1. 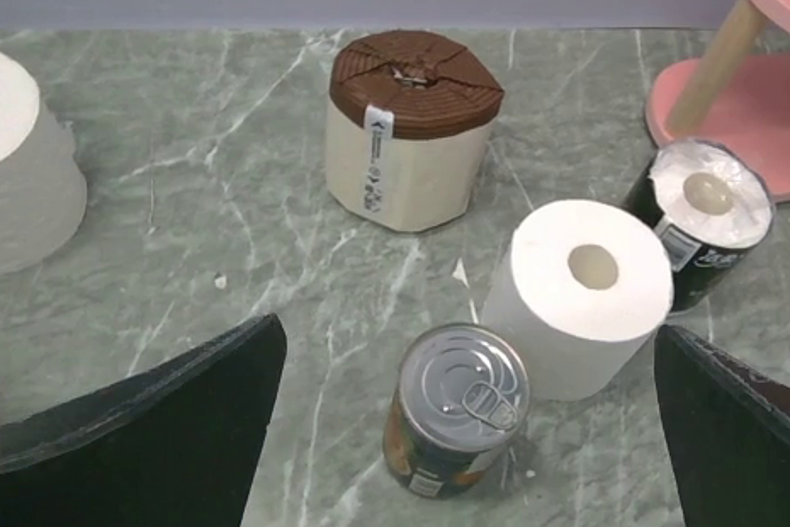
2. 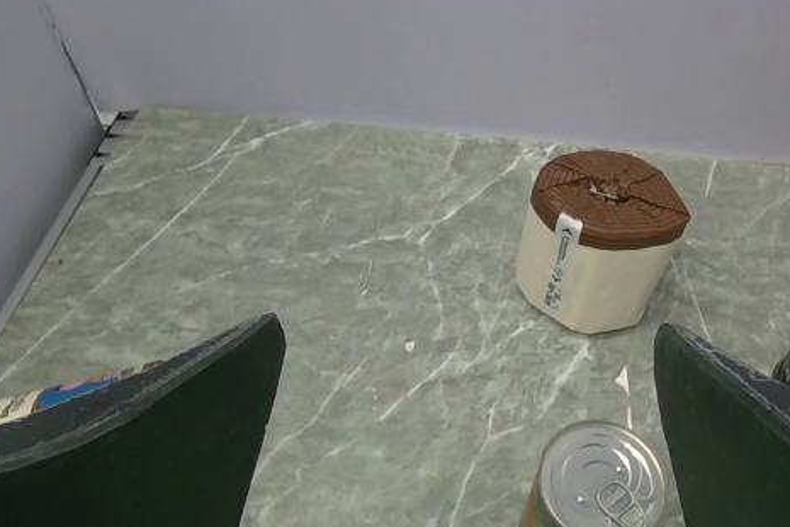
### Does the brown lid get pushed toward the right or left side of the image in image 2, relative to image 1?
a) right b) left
a) right

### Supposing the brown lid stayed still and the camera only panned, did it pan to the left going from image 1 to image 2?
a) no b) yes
b) yes

